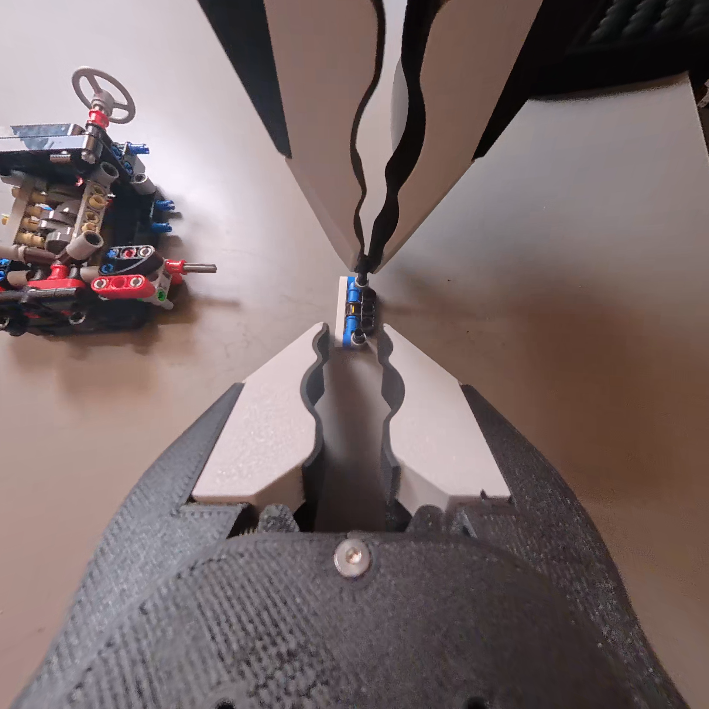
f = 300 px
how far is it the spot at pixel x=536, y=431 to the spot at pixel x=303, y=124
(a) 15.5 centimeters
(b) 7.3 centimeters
a
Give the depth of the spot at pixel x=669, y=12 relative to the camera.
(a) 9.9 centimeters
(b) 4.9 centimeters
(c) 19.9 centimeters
c
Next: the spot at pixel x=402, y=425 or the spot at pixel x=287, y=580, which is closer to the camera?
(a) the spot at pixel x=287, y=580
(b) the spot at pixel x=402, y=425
a
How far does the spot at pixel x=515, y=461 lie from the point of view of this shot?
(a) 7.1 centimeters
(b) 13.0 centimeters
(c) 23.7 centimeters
a
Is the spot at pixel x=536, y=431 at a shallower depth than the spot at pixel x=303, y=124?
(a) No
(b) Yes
a
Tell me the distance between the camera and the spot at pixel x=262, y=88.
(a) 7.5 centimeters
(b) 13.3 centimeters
a
